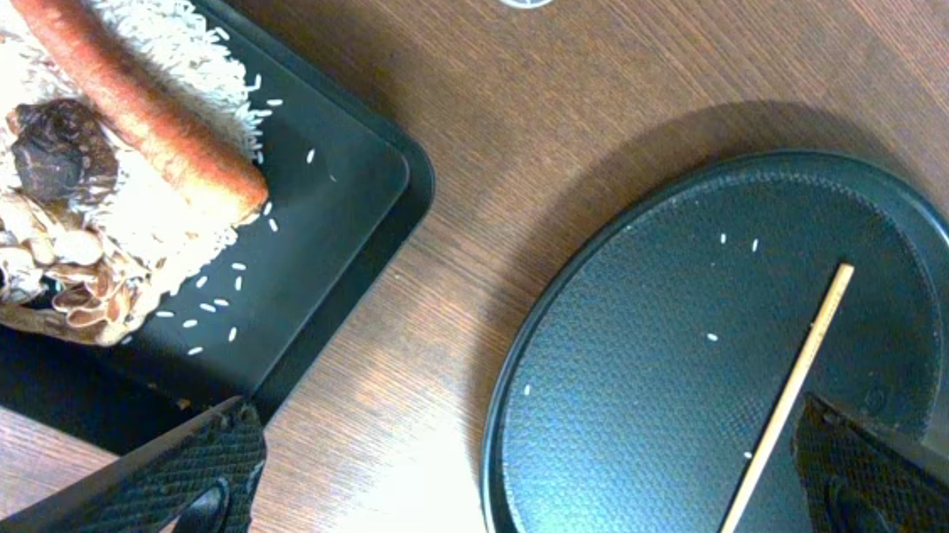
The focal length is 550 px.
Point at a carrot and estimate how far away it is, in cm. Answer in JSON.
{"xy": [214, 177], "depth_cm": 22.8}
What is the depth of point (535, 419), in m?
0.329
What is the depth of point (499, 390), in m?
0.316
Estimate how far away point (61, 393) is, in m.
0.242
